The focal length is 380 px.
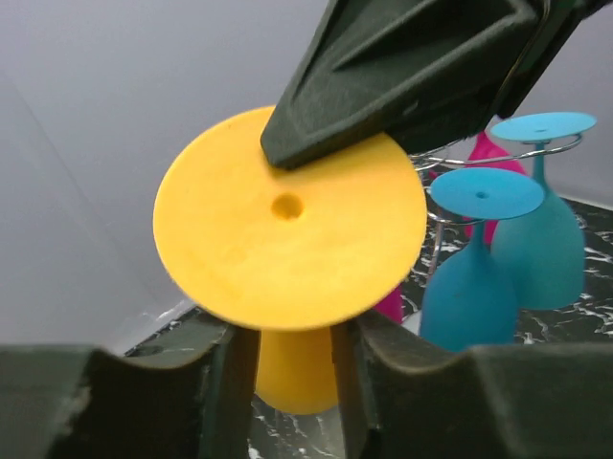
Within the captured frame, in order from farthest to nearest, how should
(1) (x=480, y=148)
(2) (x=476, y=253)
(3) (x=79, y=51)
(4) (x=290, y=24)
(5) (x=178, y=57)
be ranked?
(4) (x=290, y=24) → (5) (x=178, y=57) → (3) (x=79, y=51) → (1) (x=480, y=148) → (2) (x=476, y=253)

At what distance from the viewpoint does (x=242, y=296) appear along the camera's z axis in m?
0.090

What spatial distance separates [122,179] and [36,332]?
315 millimetres

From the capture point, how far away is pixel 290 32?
745 millimetres

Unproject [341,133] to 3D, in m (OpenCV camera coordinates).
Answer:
(0.012, -0.028, 0.105)

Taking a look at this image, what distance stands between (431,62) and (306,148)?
4.5 cm

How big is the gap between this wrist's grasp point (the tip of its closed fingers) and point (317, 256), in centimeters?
5.6

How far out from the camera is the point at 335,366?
13.7 centimetres

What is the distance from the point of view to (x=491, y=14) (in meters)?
0.103

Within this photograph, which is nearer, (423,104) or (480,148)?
(423,104)

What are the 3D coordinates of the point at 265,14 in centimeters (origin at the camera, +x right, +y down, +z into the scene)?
(-6.4, -41.2, 70.4)

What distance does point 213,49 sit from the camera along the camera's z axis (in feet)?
2.219

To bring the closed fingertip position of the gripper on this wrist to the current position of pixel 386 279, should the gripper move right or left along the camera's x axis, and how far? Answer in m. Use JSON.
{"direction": "right", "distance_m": 0.023}

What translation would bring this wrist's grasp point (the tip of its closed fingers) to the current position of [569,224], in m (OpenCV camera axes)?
(0.245, -0.026, 0.186)

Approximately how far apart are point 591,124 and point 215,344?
0.335 meters

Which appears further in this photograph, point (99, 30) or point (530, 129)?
point (99, 30)

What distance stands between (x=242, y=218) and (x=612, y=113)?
765 mm

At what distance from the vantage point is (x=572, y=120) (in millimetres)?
303

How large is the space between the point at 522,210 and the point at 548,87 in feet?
1.891

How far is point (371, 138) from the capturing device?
0.369 ft

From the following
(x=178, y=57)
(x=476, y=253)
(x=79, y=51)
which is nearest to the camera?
(x=476, y=253)

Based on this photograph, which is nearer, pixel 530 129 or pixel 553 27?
pixel 553 27

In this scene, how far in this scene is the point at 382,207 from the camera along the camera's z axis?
10.1cm

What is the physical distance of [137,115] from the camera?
0.644m

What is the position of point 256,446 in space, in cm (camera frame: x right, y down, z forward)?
(-6.0, 29.5, 51.3)

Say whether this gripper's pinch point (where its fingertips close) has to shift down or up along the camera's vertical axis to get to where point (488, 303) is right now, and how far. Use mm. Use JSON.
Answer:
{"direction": "down", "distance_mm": 39}
